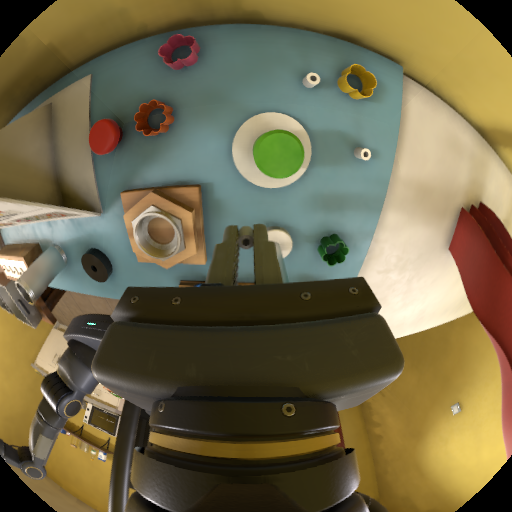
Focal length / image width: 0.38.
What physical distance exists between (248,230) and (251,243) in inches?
0.44

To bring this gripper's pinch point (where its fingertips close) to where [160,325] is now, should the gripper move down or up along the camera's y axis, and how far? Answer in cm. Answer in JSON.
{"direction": "down", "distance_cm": 4.3}

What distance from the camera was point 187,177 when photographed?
0.624 ft

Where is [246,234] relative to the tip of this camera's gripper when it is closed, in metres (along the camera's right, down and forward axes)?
(0.001, 0.001, -0.013)

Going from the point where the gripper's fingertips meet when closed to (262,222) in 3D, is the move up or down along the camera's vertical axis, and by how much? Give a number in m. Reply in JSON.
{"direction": "up", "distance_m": 0.021}

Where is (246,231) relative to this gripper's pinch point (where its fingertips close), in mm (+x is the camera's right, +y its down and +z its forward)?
(1, -2, -9)

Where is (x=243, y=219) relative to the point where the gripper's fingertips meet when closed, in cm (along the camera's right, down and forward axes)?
(-0.6, -2.4, 5.9)

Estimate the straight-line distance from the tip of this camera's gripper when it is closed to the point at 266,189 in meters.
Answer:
0.07

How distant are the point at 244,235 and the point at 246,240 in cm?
1.3

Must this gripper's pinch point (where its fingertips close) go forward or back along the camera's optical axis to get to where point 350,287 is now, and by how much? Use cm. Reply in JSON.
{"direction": "back", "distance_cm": 8.9}

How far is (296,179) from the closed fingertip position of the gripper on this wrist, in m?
0.09

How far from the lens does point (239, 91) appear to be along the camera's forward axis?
0.14 metres

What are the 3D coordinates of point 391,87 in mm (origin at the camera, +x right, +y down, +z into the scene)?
(156, -194, 124)

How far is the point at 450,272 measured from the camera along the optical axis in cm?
32.3

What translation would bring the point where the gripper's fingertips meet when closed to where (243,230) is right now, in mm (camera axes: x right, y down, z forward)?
(-2, -3, -7)

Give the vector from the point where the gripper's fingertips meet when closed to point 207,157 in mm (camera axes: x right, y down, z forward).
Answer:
(-42, -84, 17)

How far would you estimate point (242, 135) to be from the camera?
16.4 centimetres

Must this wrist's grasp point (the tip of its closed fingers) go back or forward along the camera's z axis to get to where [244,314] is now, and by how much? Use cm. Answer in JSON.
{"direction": "back", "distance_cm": 9.7}

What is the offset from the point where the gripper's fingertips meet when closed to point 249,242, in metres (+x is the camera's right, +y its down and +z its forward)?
(0.003, 0.007, -0.007)
